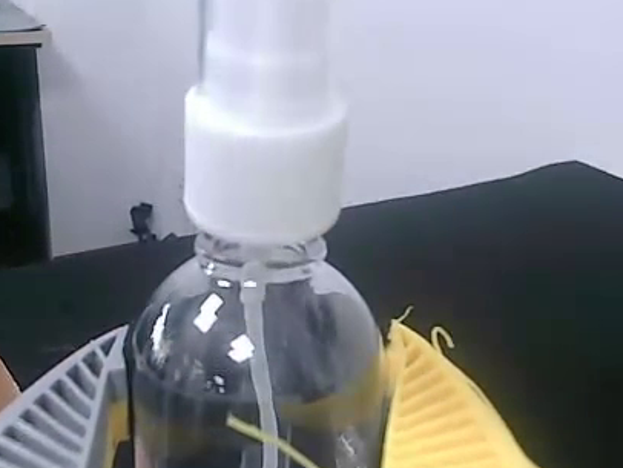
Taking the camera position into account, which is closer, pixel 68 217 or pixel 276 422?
pixel 276 422

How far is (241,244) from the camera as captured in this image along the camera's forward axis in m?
0.105

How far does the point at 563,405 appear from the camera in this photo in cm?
42.5

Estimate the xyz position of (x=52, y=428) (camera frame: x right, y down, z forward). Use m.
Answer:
(-0.037, 0.028, 0.096)

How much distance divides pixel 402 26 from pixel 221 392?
800mm

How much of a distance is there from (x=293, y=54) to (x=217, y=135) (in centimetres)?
1.5

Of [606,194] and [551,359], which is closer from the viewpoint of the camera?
[551,359]

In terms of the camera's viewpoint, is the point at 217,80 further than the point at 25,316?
No

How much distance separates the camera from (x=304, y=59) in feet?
0.308

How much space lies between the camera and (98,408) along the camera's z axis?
0.103 meters

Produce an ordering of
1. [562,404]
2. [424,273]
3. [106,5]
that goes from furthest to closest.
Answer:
[106,5], [424,273], [562,404]

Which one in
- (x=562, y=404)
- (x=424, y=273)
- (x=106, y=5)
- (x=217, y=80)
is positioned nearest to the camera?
(x=217, y=80)

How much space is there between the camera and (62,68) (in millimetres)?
1368

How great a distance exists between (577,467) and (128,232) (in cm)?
126.8

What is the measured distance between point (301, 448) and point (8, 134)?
140.8cm

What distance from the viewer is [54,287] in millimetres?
503

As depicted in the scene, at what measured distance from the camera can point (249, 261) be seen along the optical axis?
0.353ft

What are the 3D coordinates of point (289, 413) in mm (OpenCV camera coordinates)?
(-3, 27, 105)

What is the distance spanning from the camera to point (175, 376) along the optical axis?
10.8 centimetres

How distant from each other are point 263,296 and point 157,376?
0.070 ft

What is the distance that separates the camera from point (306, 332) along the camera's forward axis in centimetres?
10.8

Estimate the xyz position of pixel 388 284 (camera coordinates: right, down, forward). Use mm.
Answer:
(60, 40, 558)

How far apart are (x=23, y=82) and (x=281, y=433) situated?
1.376 meters
